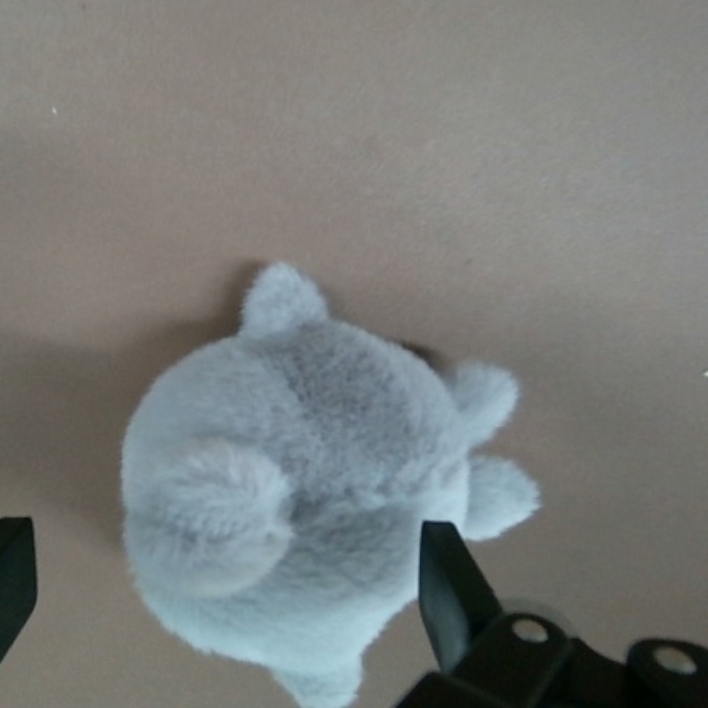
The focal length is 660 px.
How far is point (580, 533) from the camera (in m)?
0.228
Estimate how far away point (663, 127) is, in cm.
20.1
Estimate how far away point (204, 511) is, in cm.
13.8
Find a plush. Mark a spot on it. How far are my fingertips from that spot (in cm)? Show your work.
Where the fingertips would meet: at (227, 557), depth ≈ 16.4 cm
Plush: at (297, 523), depth ≈ 14.8 cm
Ahead = object depth - fingertip depth = 14.8 - 16.4 = -1.6 cm
Right of the fingertips ≈ 1.7 cm
Down from the fingertips ≈ -1.4 cm
Straight-line distance = √(ahead² + right² + down²) = √((-1.6)² + 1.7² + (-1.4)²) = 2.7 cm
